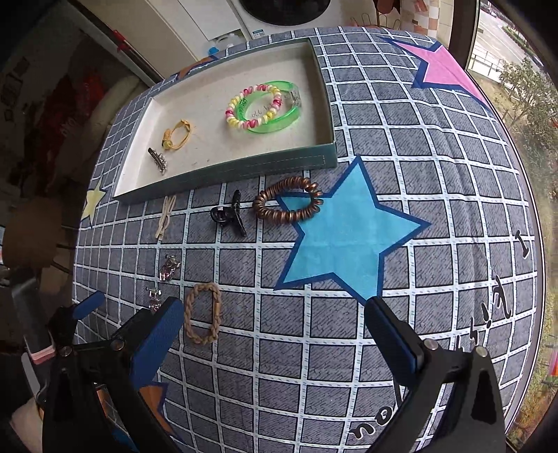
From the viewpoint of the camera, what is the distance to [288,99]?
0.677 feet

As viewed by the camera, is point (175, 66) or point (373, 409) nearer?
point (373, 409)

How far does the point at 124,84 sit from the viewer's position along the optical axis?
76.6cm

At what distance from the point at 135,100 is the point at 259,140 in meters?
0.45

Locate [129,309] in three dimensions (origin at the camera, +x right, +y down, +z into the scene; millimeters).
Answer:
(-193, 97, 229)

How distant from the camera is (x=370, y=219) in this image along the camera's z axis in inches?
6.46

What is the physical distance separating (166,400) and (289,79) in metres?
0.44

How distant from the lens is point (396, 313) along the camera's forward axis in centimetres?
14.1

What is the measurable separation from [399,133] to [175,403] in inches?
15.36

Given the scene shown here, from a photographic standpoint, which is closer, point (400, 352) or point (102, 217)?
point (400, 352)

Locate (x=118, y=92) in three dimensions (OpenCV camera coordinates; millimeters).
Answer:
(-858, -806, 744)

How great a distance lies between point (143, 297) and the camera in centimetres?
22.5

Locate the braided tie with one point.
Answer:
[203, 312]

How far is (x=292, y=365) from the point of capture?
0.518 feet

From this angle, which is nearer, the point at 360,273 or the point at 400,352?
the point at 400,352

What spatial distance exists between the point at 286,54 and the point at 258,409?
0.44 m

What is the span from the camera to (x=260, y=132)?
0.21 meters

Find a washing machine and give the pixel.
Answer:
(279, 13)

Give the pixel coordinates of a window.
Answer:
[515,62]

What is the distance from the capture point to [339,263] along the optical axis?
0.543ft

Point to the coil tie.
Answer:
[287,204]
